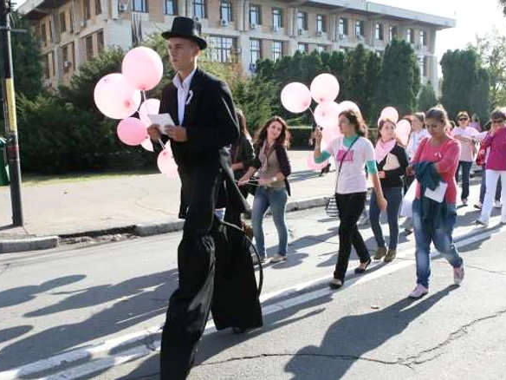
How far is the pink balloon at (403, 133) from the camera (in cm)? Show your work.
Edge pixels: (407, 119), (400, 142)
Real size ≈ 34.7 cm
Apparent size = √((407 - 400)² + (142 - 119)²) = 24 px
Focal length ≈ 530 px
Distance = focal length × real size / apparent size = 530 × 34.7 / 24 = 766.3 cm
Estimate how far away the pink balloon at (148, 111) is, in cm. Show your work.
Edge pixels: (157, 99), (142, 121)
Real size ≈ 26.4 cm
Apparent size = √((157 - 142)² + (121 - 99)²) = 27 px
Distance = focal length × real size / apparent size = 530 × 26.4 / 27 = 518.2 cm
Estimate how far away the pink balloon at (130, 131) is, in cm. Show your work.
Edge pixels: (116, 131), (147, 131)
Real size ≈ 29.2 cm
Apparent size = 147 - 116 = 31 px
Distance = focal length × real size / apparent size = 530 × 29.2 / 31 = 499.2 cm
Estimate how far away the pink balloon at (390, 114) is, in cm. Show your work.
Edge pixels: (379, 117), (398, 117)
Real size ≈ 27.7 cm
Apparent size = 398 - 379 = 19 px
Distance = focal length × real size / apparent size = 530 × 27.7 / 19 = 772.7 cm
